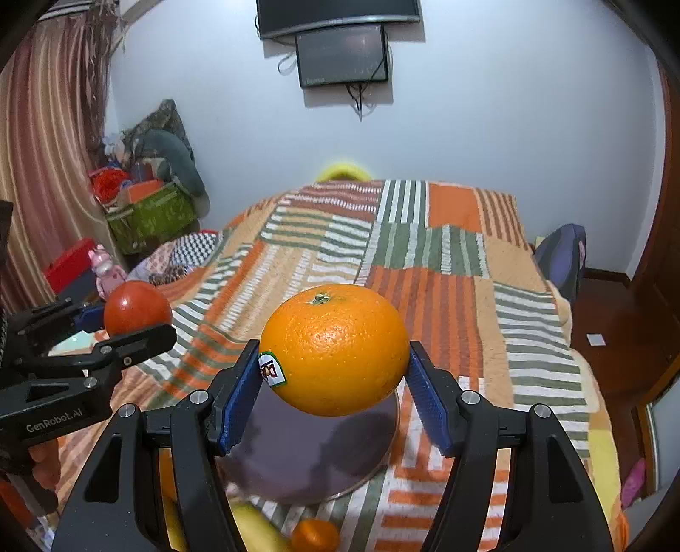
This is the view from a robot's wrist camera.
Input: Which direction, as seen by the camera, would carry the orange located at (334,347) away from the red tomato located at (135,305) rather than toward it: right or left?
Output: Right
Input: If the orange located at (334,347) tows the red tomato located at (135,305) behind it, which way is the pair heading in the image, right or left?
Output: Right
